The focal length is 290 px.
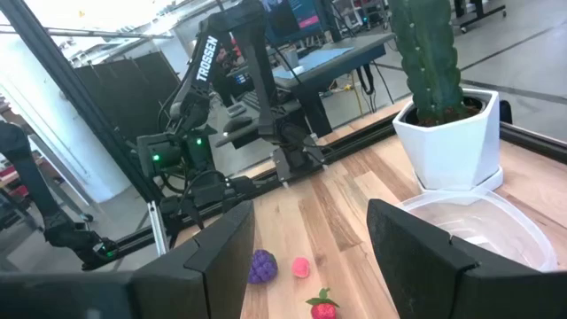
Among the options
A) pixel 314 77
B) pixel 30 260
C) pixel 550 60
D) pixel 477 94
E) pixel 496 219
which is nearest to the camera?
pixel 496 219

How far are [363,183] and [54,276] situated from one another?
0.594 meters

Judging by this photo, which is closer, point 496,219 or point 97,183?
point 496,219

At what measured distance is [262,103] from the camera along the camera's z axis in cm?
65.9

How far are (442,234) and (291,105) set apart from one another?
100.3 centimetres

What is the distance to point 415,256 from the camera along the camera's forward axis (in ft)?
0.244

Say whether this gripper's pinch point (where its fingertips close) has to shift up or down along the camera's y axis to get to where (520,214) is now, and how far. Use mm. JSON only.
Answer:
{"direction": "down", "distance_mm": 45}

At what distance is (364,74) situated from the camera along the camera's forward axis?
87.01 inches

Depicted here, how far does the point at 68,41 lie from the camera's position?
3963mm

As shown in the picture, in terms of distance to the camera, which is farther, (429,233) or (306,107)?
(306,107)

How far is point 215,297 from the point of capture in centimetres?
6.5

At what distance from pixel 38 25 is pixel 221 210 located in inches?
20.82

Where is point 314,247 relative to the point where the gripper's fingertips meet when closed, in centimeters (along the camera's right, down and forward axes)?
(4.2, 13.0, 38.8)

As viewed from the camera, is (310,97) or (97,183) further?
(97,183)

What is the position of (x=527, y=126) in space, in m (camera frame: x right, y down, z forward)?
(1.638, -0.237, 1.926)

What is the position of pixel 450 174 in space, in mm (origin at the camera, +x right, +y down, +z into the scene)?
(245, 19, 424)

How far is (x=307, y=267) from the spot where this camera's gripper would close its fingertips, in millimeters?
373

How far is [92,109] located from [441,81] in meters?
0.654

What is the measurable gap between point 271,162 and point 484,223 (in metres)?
0.571

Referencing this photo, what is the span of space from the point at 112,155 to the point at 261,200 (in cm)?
35.3

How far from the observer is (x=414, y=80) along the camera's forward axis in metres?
0.416

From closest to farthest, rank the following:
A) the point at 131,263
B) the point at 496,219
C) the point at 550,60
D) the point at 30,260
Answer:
1. the point at 496,219
2. the point at 131,263
3. the point at 550,60
4. the point at 30,260

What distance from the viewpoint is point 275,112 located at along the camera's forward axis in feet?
2.175

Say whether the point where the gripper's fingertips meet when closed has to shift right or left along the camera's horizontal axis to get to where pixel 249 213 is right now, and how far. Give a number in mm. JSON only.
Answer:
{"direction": "left", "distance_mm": 22}

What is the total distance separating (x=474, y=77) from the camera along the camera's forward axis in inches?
113.74

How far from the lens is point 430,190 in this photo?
46.6cm

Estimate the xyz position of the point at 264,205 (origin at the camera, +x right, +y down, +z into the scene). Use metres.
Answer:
(-0.048, 0.104, 0.686)
